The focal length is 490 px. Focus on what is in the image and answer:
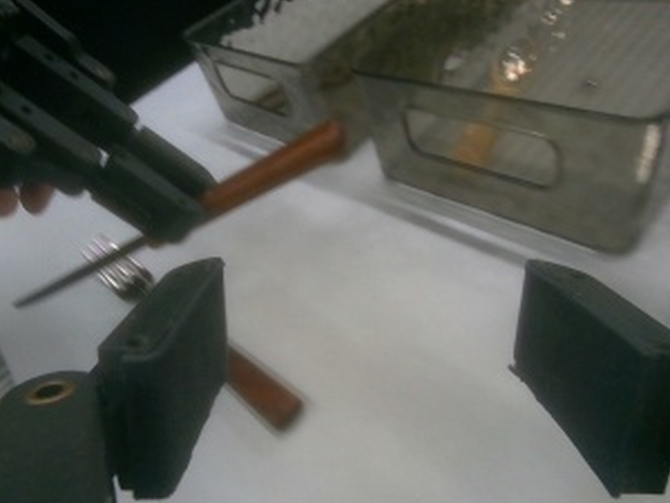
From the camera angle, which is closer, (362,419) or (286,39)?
(362,419)

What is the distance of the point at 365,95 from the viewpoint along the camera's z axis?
268 mm

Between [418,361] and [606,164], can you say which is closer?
[606,164]

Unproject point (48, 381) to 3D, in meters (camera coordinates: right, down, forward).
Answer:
(-0.040, 0.018, 0.066)

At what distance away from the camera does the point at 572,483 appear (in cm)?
17.2

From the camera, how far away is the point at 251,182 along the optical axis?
0.193 meters

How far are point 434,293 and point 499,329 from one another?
0.037 metres

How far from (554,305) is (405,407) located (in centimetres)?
13.2

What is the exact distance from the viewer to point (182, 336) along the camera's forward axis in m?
0.074

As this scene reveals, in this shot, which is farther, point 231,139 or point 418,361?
point 231,139

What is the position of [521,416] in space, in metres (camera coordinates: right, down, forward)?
(0.074, 0.066, 0.193)

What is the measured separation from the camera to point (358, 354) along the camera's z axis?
23.3 centimetres

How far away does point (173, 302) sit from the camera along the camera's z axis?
0.262 feet

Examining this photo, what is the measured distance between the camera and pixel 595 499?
16.7 cm

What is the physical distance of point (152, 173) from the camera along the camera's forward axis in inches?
7.29

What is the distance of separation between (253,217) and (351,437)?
0.560ft

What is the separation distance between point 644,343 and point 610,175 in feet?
0.495

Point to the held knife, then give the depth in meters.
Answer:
[273,166], 0.192 meters

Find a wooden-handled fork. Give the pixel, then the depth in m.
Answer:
(123, 276), 0.321 m
